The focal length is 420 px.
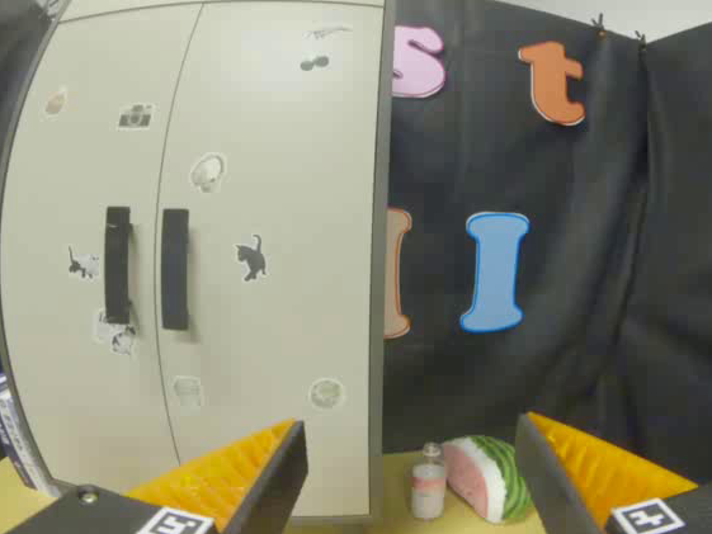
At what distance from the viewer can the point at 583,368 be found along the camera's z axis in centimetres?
94.9

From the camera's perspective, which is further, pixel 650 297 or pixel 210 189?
pixel 650 297

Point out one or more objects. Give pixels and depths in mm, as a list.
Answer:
- small bottle [428, 482]: 674 mm

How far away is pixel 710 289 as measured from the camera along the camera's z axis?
68.0 centimetres

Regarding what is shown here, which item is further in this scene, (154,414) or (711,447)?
(711,447)

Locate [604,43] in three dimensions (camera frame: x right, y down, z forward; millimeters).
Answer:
(699, -739, 848)

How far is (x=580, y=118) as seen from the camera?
2.822ft

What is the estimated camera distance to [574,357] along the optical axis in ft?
3.117

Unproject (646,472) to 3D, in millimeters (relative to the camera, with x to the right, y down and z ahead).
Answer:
(83, 71, 83)

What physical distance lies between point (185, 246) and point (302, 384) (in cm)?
23.2

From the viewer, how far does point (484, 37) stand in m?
0.863

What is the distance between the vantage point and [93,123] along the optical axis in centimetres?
41.9

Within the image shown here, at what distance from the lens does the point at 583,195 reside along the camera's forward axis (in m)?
0.881

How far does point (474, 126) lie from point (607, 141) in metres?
0.371

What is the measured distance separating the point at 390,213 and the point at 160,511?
83.9 cm

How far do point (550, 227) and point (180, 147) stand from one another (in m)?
0.827

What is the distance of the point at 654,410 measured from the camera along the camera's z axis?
78.4 cm
